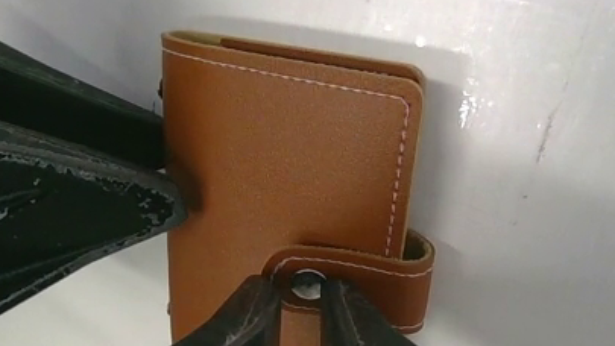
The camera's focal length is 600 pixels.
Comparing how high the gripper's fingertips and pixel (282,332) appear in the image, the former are higher.
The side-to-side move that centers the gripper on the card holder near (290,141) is 3 mm left.
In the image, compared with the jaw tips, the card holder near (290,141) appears higher.
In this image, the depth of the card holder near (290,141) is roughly 148 mm.
